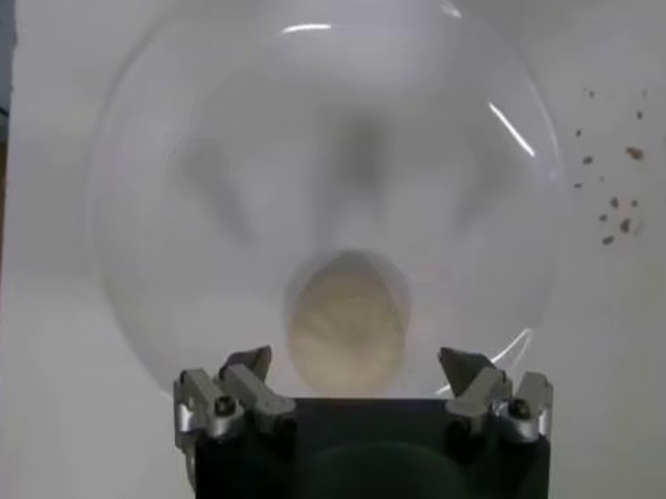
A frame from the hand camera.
farthest of the surface at 2,442 and the surface at 8,72 ... surface at 8,72
farther item, the surface at 554,358 vs the surface at 148,147 ... surface at 554,358
the surface at 381,49 camera distance (mm) ... 302
the surface at 270,216 distance to camera (mm) ... 304
range to the surface at 353,349 (mm) ... 313
the surface at 2,442 to the surface at 8,72 dist (mm) ... 701
